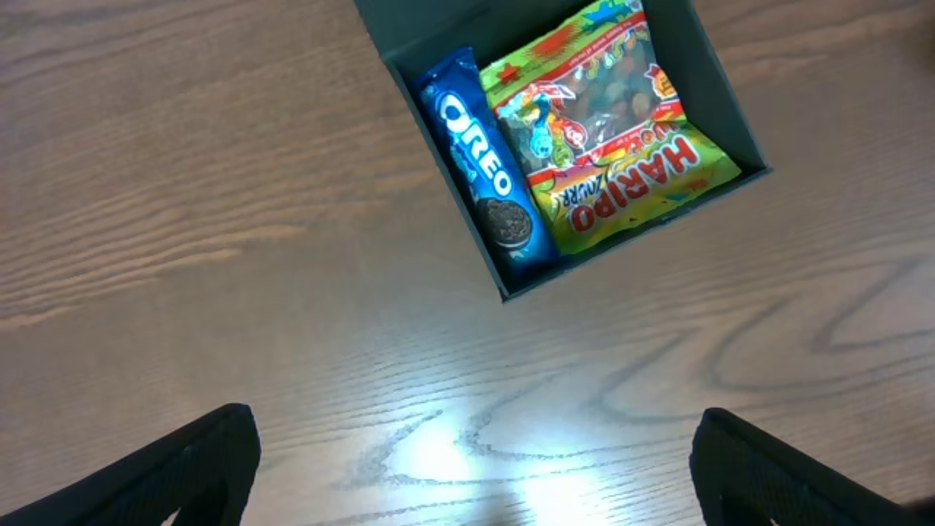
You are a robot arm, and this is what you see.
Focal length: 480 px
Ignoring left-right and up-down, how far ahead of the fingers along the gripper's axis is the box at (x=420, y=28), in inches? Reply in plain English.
The forward offset of the box at (x=420, y=28) from the gripper's fingertips along the gripper's axis is 10.6 in.
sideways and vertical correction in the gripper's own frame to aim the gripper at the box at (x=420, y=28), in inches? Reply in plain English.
To line the gripper up with the box at (x=420, y=28) in its own frame, it should move 1.3 in to the left and 2.9 in up.
